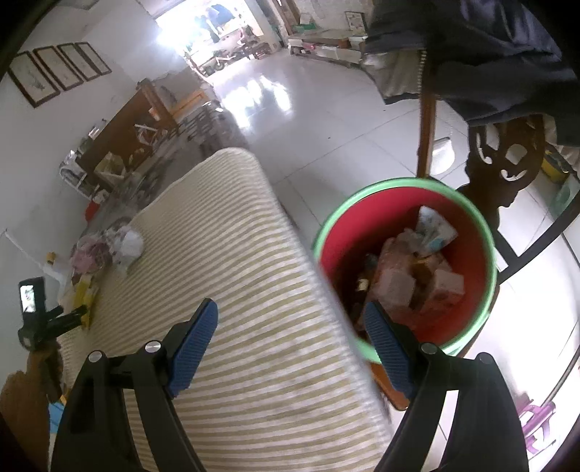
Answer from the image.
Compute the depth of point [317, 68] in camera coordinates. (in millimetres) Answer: About 2119 mm.
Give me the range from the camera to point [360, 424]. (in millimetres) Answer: About 117 mm.
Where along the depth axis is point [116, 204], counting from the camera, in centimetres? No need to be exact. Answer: About 51 cm.
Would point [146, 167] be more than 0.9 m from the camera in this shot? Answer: No.
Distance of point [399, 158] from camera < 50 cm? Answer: No.
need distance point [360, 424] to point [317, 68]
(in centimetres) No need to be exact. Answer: About 308 cm.
